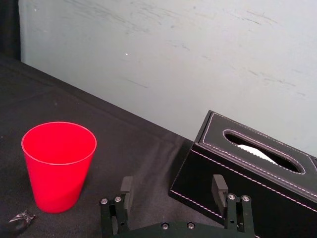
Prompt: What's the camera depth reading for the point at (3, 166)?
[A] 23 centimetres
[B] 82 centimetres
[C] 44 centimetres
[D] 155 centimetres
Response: [A] 23 centimetres

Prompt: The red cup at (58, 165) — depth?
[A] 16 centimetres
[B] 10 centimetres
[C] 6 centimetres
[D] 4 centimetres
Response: [A] 16 centimetres

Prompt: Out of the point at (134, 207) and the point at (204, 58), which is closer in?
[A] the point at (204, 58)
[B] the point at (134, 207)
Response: [B] the point at (134, 207)

